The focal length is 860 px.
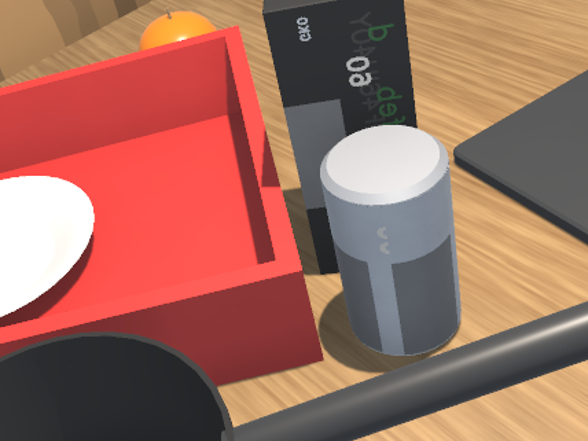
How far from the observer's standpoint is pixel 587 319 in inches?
13.67

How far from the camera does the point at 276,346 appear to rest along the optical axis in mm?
500

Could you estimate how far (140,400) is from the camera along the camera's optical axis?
0.46 m

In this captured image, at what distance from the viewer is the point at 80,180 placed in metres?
0.70

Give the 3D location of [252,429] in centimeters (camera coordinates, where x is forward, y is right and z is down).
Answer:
(36.6, -1.8, 8.9)

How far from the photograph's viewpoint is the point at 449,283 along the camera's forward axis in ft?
1.58

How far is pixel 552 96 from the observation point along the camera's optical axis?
65.1 centimetres

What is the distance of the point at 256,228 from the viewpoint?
611 millimetres

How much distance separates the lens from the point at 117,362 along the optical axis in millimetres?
437

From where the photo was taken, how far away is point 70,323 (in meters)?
0.47
